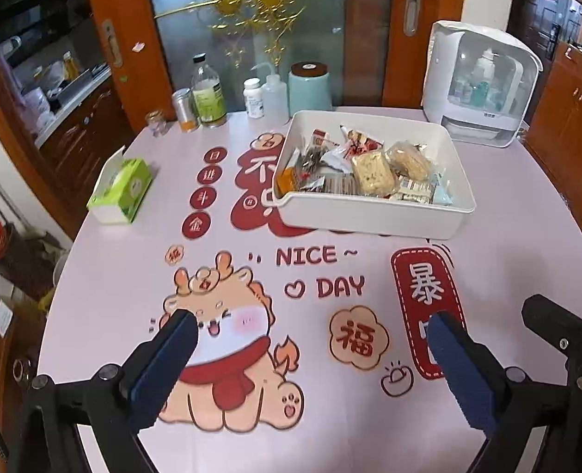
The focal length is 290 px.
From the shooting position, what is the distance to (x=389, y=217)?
0.408m

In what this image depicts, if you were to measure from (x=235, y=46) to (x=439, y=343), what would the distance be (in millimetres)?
792

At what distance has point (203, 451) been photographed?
0.899 ft

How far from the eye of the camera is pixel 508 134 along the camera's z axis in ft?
1.784

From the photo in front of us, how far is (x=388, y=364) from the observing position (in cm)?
32.9

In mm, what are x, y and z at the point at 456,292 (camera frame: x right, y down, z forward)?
(253, 87, 378)

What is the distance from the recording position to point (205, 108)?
643 millimetres

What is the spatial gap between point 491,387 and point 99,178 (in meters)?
0.593

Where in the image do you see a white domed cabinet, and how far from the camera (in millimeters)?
[480,87], 490 millimeters

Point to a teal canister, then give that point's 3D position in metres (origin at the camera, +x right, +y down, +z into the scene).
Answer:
(310, 91), at (0.042, -0.338, 0.603)

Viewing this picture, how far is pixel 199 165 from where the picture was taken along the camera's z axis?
0.601 m

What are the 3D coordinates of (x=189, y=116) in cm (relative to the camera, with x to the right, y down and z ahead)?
(-27.0, -31.2, 66.4)

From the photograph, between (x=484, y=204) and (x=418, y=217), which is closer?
(x=418, y=217)

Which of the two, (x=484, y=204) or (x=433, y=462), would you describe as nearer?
(x=433, y=462)

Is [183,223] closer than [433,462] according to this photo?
No

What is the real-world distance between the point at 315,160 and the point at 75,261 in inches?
21.06

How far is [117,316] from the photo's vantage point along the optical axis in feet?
1.290

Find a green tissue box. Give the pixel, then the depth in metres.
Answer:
(119, 191), 0.475 metres

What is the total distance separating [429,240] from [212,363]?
0.388 m

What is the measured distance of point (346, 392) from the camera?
31.4cm

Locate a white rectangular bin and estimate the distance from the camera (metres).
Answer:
[371, 216], 0.413 metres
